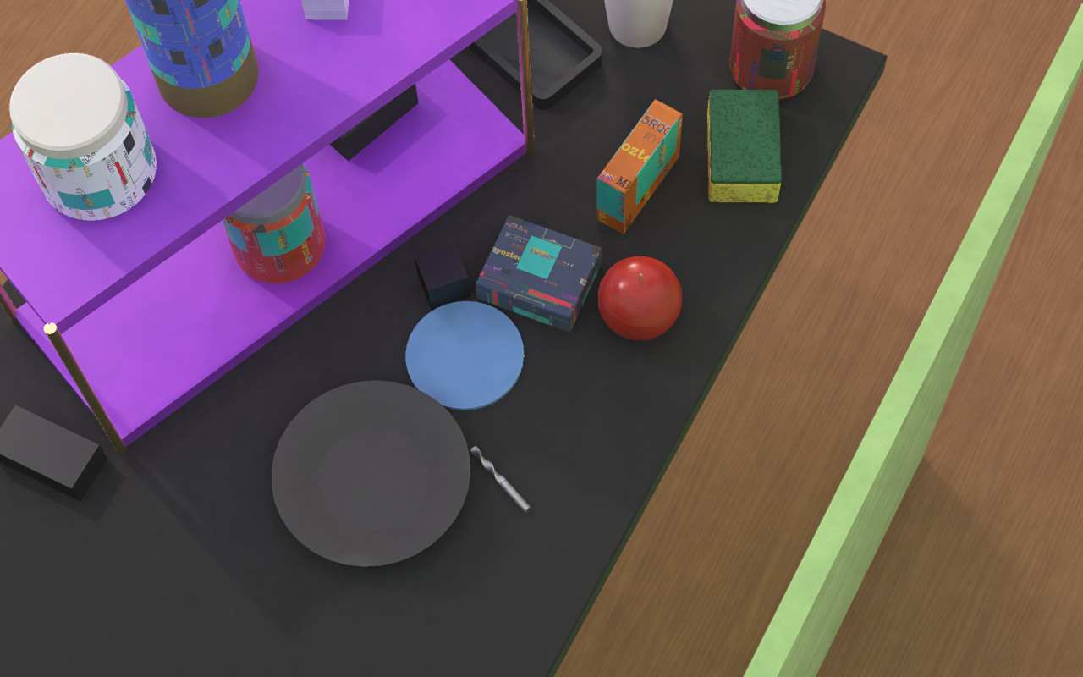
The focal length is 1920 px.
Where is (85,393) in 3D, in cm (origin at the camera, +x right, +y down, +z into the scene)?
(-34.0, 4.1, 143.4)

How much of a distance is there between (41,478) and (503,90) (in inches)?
20.33

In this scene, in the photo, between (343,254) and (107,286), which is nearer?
(107,286)

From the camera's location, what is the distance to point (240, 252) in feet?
5.089

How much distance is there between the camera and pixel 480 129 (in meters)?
1.650

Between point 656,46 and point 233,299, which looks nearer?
point 233,299

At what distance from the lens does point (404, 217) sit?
1.615 m

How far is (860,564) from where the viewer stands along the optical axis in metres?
1.945

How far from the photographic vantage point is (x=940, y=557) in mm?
2309

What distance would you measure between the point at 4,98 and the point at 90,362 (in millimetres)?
1174

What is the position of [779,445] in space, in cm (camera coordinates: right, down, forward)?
(29.5, 13.2, 237.6)

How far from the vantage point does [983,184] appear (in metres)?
2.528

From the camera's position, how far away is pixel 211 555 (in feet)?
4.942

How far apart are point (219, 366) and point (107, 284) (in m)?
0.216

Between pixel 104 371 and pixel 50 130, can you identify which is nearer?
pixel 50 130

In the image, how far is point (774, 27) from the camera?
1575mm

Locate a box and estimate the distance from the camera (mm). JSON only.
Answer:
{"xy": [539, 273], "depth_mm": 1574}

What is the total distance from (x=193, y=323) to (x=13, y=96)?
0.316 m
